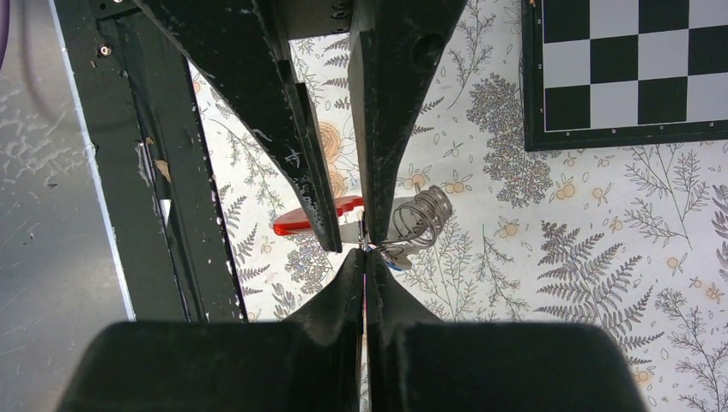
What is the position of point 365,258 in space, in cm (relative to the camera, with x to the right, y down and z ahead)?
(-0.1, 1.7, 13.0)

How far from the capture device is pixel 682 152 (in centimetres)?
31.1

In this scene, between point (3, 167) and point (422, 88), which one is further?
point (3, 167)

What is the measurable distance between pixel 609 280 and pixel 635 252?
3.2 centimetres

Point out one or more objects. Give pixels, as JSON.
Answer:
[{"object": "red strap", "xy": [295, 225]}, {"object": "grey wire coil", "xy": [422, 215]}]

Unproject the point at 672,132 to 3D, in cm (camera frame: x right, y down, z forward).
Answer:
(24.4, -6.2, 29.3)

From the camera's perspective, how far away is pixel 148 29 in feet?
1.189

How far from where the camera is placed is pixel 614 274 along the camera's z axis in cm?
32.7

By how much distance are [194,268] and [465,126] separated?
0.301 metres

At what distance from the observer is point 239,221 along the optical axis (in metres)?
0.369

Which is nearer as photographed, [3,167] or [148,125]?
[148,125]

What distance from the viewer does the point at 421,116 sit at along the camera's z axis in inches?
13.26

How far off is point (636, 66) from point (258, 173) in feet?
1.105

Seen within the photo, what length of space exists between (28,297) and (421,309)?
20.10 inches

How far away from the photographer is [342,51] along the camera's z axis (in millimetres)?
340

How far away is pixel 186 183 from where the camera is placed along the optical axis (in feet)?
1.221

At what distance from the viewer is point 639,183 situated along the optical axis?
1.042 feet

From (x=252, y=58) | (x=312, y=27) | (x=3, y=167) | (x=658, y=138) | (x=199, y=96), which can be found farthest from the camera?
(x=3, y=167)
